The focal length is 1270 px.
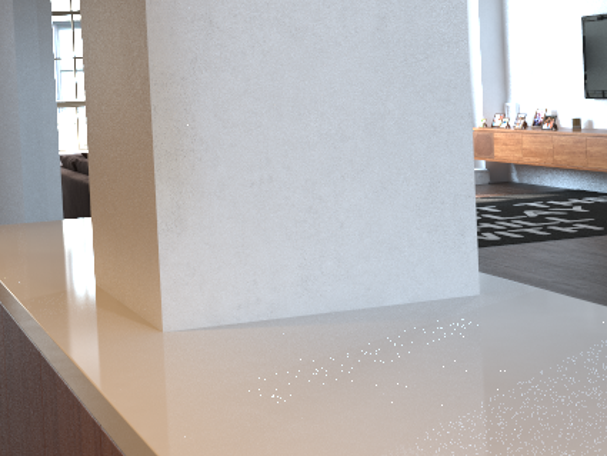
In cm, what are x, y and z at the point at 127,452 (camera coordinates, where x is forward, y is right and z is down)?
(162, -22, 28)

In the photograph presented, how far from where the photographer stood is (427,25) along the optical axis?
2.27 metres

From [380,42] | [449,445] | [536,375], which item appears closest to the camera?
[449,445]

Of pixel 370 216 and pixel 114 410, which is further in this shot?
pixel 370 216

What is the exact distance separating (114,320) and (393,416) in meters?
0.85

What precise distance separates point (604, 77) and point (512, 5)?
2028 millimetres

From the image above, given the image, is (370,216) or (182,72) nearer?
(182,72)

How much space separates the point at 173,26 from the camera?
83.1 inches

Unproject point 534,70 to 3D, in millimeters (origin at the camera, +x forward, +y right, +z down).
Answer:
(13414, 2470, -1676)

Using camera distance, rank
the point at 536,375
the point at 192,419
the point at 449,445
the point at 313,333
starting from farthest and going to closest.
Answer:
1. the point at 313,333
2. the point at 536,375
3. the point at 192,419
4. the point at 449,445

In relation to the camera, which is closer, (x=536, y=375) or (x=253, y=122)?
(x=536, y=375)

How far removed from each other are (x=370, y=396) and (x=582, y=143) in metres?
10.6

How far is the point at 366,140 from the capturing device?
225 centimetres

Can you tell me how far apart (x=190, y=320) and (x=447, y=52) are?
669 millimetres

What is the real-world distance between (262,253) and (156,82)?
0.35 m

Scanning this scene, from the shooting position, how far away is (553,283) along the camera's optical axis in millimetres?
7449

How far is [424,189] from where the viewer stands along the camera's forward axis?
7.54 feet

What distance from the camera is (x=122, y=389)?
1771mm

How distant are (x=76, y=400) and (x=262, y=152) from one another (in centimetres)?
53

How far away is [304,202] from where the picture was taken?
87.5 inches

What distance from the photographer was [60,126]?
13.1m

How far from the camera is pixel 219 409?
1640 mm

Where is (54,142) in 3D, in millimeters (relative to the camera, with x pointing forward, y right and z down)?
(7863, -1545, -534)
